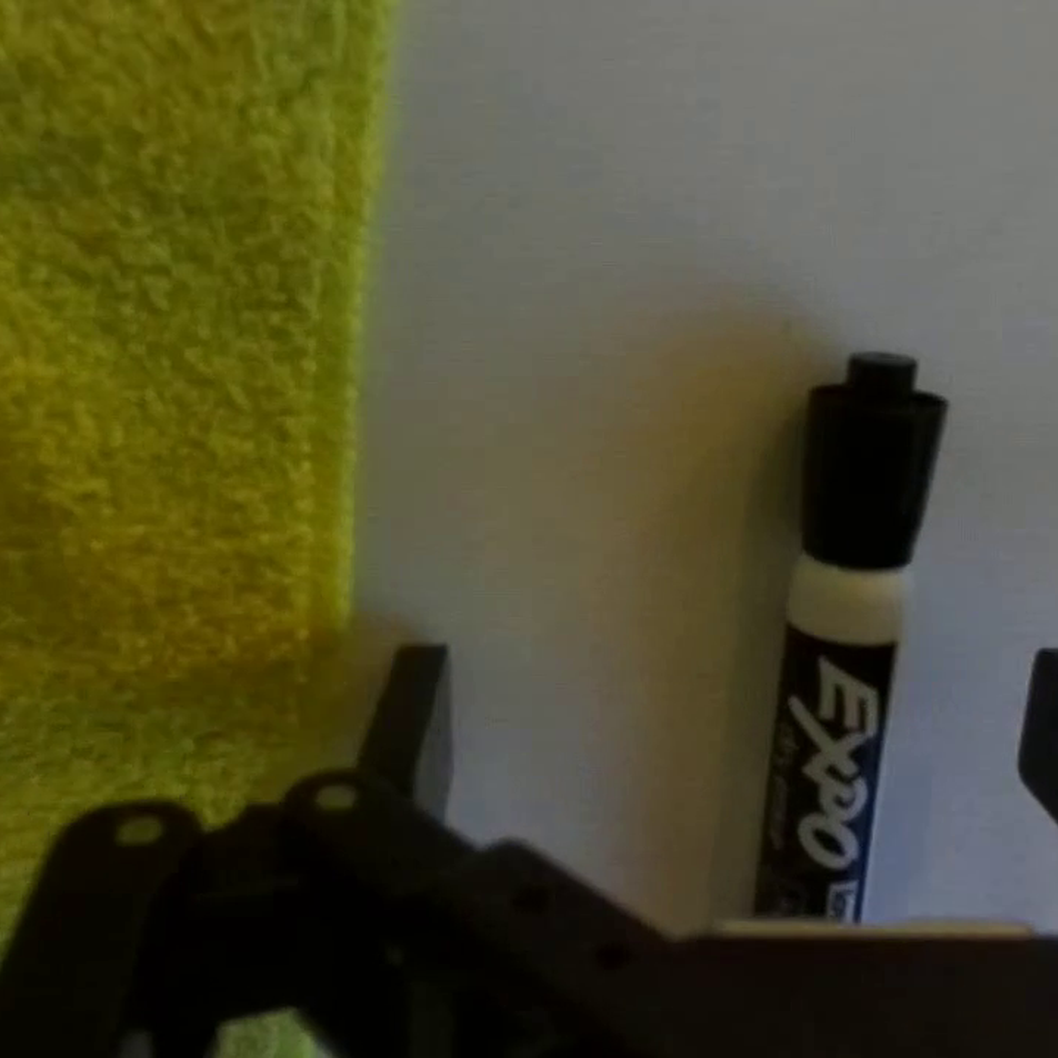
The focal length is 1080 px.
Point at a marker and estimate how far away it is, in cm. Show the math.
Location: (875, 420)
Opposite edges: (786, 627), (896, 646)
Apparent size = √((896 − 786)² + (646 − 627)²) = 112 px
True size ≈ 1.6 cm
Depth = focal length × true size / apparent size = 1080 × 1.6 / 112 = 15.4 cm
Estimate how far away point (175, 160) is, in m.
0.128
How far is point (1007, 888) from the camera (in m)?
0.199
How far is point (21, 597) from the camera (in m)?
0.140
